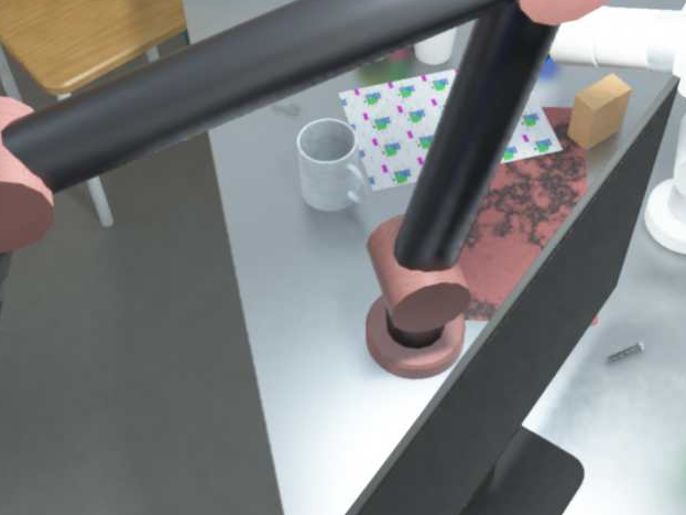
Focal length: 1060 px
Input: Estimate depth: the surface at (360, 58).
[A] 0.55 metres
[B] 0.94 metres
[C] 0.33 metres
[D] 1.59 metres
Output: [B]
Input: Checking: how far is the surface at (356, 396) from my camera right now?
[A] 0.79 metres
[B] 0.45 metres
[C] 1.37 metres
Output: [C]
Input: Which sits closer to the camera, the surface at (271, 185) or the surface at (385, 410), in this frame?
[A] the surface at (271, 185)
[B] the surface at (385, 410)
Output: [B]
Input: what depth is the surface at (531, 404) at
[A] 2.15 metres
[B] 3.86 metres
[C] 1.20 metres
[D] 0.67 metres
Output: [C]
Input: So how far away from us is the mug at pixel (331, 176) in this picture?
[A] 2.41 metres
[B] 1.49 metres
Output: [B]
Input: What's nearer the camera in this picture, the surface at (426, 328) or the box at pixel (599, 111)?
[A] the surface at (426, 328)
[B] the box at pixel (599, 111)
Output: [A]
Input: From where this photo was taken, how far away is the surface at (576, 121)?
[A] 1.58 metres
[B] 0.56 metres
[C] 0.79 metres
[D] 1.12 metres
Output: [A]
